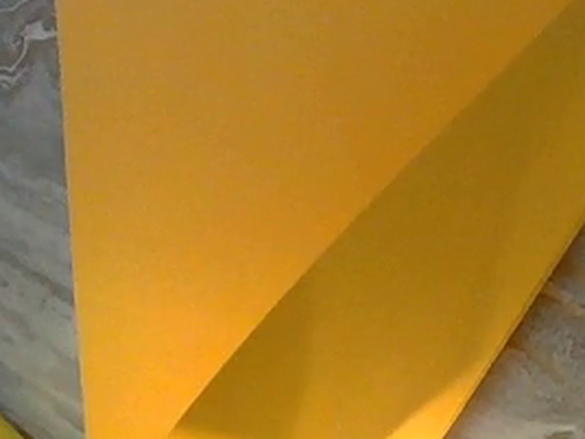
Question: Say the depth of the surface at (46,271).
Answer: ~171 mm

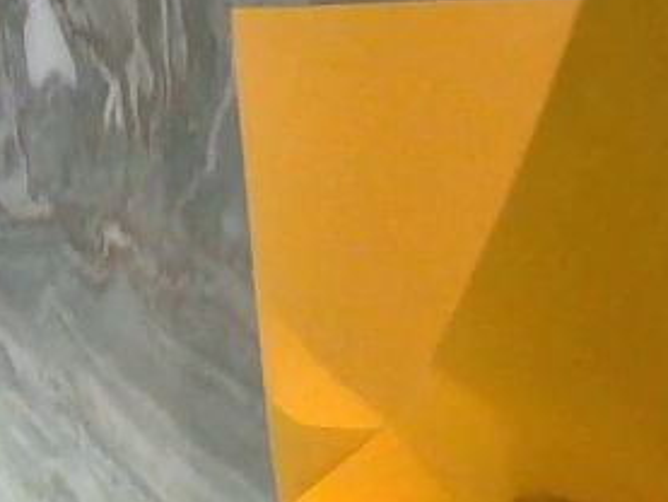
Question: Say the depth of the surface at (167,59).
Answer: ~138 mm

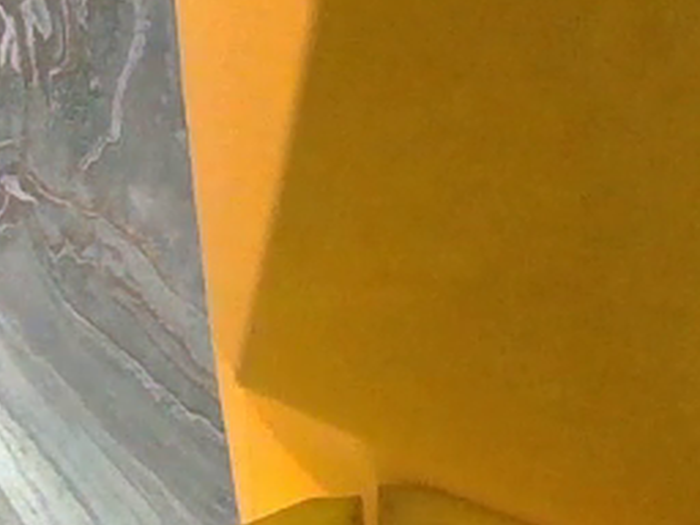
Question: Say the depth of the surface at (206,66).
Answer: ~100 mm

